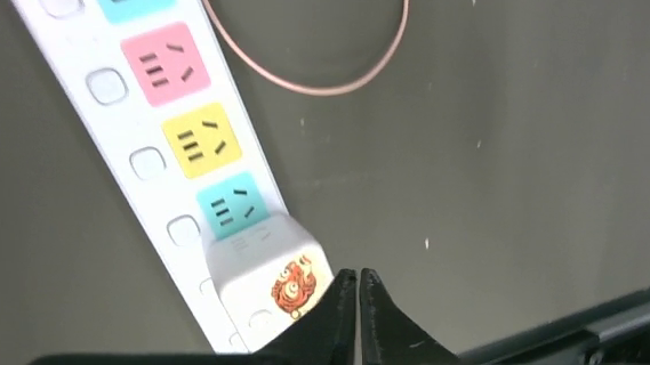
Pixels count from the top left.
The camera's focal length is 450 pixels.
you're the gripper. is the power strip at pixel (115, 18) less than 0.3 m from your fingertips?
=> Yep
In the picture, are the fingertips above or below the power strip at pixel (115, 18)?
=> Below
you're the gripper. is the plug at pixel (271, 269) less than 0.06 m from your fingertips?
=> Nope
